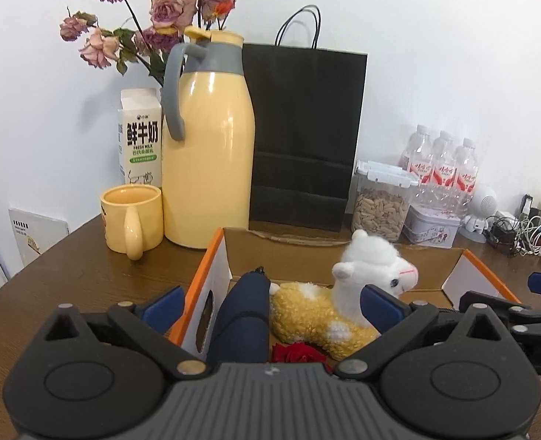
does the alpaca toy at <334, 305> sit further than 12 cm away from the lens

Yep.

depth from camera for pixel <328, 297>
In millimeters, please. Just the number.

225

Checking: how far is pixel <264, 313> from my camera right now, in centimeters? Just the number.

19.6

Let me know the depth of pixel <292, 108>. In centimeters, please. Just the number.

45.0

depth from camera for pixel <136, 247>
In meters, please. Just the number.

0.311

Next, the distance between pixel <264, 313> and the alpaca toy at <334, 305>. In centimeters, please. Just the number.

5.8

